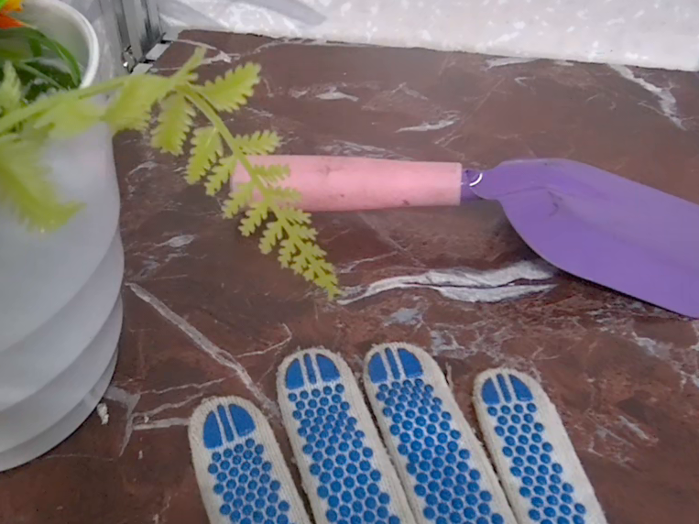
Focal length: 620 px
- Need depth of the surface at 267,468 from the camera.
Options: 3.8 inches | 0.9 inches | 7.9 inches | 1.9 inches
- 7.9 inches
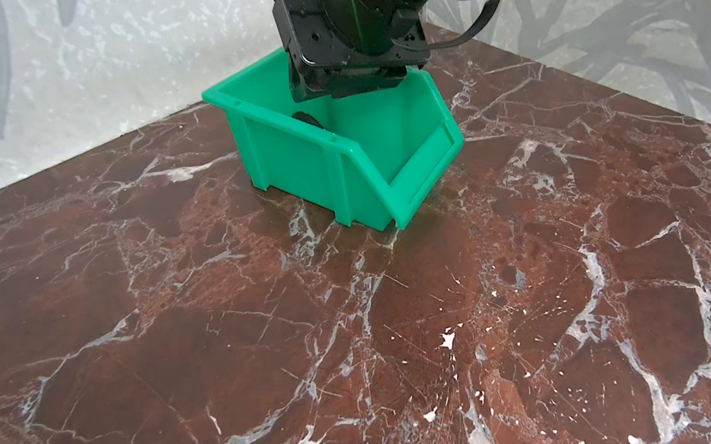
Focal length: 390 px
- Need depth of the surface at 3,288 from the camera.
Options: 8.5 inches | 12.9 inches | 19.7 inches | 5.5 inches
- 12.9 inches
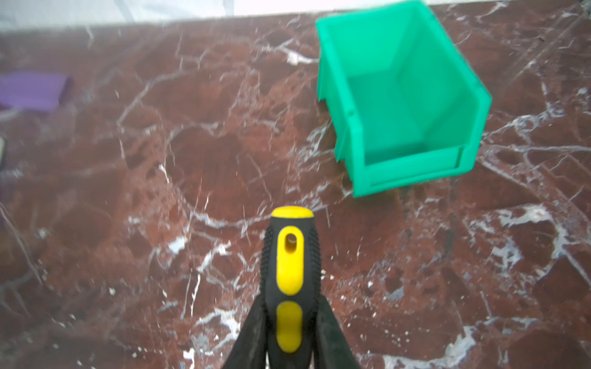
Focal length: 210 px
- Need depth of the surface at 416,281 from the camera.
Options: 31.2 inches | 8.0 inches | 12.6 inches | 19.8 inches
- 8.0 inches
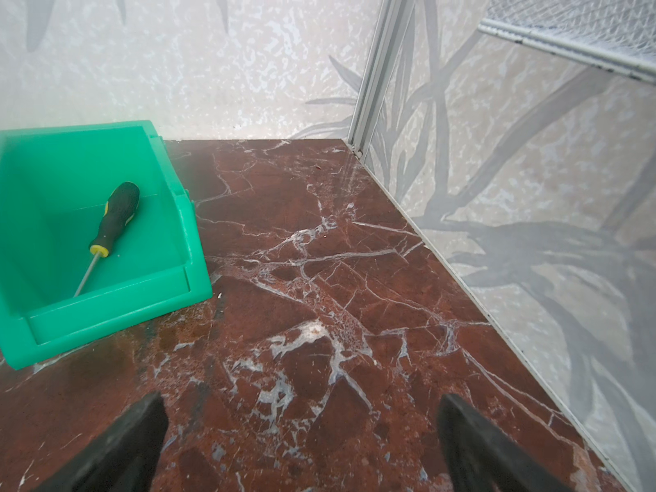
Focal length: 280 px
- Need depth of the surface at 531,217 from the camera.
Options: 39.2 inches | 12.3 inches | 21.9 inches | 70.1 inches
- 12.3 inches
